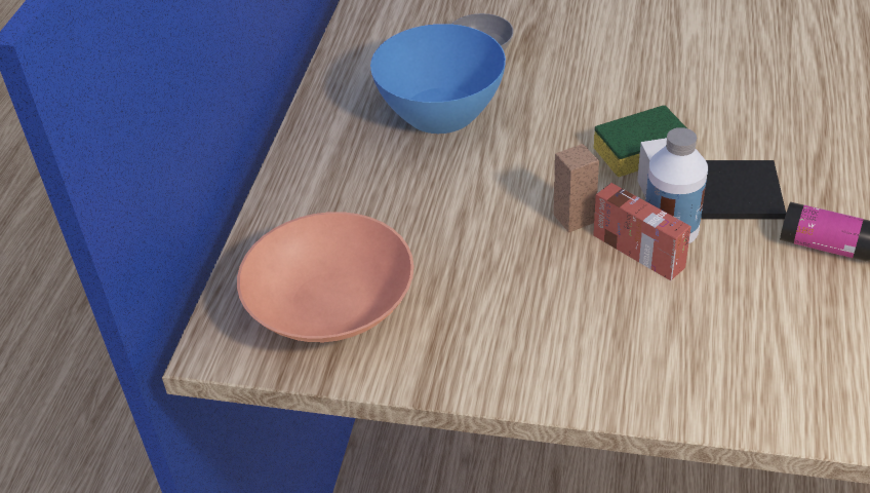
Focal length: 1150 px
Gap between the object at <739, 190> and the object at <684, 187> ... 7 mm
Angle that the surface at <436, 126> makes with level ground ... 57°
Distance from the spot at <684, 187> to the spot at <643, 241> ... 71 mm
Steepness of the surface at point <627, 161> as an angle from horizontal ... 89°
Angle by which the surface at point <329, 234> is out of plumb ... 40°
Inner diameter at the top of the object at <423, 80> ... 161 mm
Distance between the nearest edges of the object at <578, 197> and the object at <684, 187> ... 52 mm
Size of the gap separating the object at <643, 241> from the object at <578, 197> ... 12 mm
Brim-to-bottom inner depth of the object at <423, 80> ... 72 mm
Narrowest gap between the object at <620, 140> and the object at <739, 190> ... 18 mm
